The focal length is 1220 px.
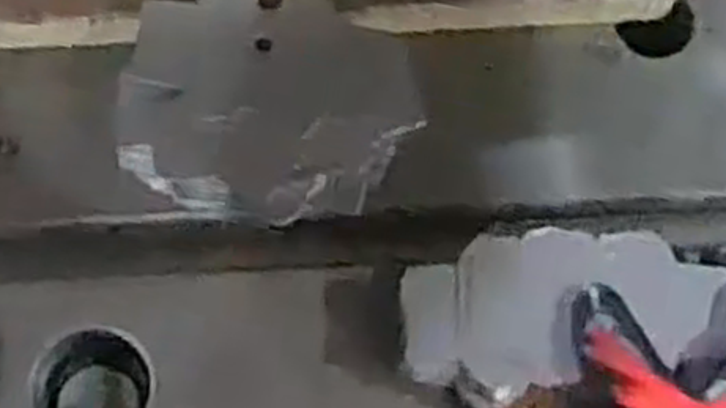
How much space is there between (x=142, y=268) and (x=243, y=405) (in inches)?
3.03

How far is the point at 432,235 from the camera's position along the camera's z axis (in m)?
0.546

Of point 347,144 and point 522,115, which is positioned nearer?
point 347,144

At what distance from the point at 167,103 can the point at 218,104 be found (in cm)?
2.2

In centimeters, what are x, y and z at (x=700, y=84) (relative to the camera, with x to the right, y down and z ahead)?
(16.0, -5.7, 58.2)

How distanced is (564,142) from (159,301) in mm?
200

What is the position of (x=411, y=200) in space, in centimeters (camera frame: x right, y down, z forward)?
(2.2, -0.1, 54.9)

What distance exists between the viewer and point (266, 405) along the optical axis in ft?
1.805

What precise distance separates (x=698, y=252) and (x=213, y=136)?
0.216m

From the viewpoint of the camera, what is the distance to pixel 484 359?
20.01 inches

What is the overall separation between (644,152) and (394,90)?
0.130 m

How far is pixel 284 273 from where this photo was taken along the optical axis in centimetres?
55.4

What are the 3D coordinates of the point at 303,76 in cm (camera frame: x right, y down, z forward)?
(-2.6, -5.4, 52.1)

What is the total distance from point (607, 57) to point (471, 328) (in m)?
0.158

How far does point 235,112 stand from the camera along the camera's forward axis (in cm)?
51.6

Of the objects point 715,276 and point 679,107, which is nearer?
point 715,276

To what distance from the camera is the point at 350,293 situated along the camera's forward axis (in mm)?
550

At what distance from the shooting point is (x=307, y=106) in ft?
1.699

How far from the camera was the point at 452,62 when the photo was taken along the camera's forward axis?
1.871 ft

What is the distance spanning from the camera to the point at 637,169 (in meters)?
0.569
